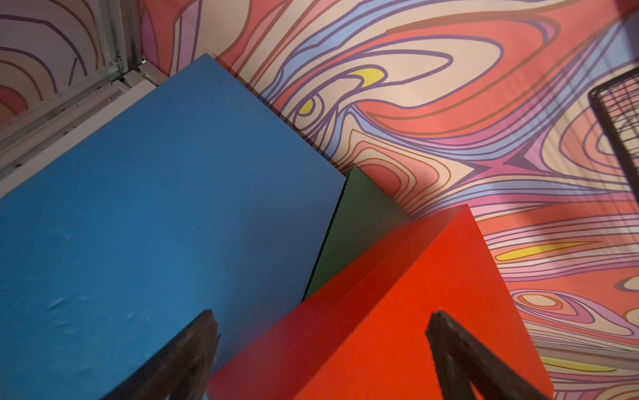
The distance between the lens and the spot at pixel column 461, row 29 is 23 centimeters.
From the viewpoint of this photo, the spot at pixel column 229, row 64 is 33 centimeters away.
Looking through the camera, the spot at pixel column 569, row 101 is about 24 centimeters away.
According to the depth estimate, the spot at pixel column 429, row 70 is 26 centimeters from the camera.
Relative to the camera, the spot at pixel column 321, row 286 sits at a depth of 28 centimeters.
